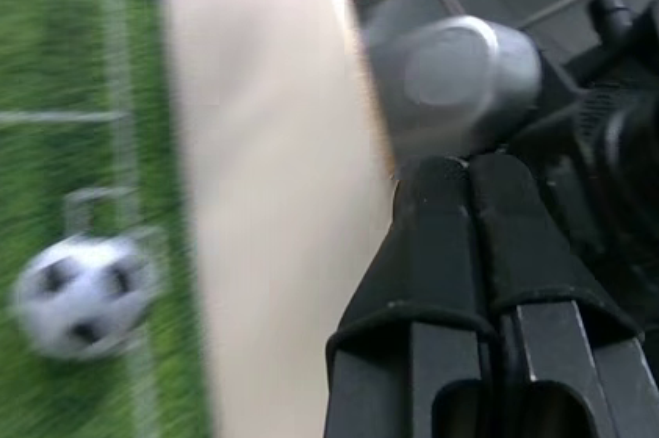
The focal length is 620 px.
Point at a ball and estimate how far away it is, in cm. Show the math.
Location: (83, 294)
Edges: (83, 235), (87, 358)
Size in pixels = sqrt((87 - 83)^2 + (358 - 235)^2) = 123 px
Real size: about 2.3 cm
Distance from the camera = focal length * real size / size in pixels = 620 * 2.3 / 123 = 11.6 cm
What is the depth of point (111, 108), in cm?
14.9
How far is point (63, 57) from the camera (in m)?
0.151
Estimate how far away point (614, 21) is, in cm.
58.5
